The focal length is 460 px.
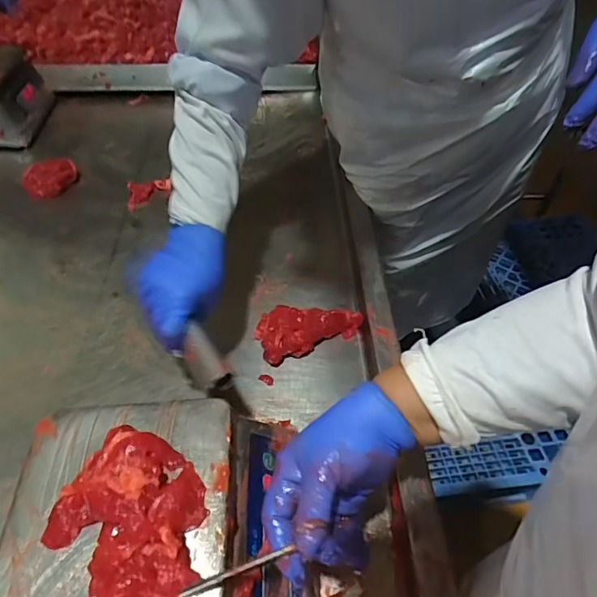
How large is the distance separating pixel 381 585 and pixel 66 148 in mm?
995

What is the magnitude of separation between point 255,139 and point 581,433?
872 millimetres

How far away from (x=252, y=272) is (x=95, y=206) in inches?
14.38

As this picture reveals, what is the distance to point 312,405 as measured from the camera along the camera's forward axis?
576 millimetres

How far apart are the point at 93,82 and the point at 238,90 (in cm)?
76.2

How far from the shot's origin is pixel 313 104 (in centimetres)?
104.2

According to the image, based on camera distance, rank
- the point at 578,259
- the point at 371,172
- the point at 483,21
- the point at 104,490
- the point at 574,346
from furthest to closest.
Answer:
the point at 578,259 > the point at 371,172 > the point at 483,21 > the point at 104,490 > the point at 574,346

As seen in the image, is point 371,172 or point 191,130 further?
point 371,172

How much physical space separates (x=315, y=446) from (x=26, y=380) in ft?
1.483

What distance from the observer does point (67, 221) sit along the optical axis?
844 millimetres

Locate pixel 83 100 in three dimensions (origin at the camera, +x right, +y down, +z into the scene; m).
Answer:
(-0.518, -0.477, 1.106)

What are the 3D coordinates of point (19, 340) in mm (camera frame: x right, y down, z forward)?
(-403, 60, 664)

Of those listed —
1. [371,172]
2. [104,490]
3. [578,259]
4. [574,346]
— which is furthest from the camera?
[578,259]

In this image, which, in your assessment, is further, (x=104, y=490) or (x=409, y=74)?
(x=409, y=74)

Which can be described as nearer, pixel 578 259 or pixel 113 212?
pixel 113 212

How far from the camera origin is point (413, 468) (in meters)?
0.480

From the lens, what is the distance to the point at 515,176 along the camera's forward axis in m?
0.769

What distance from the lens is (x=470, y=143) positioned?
637 mm

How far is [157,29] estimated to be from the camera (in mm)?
1263

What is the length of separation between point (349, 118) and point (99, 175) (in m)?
0.554

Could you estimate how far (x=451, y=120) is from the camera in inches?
24.59

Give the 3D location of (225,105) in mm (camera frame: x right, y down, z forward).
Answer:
(-88, -232, 551)

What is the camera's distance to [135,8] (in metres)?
1.362
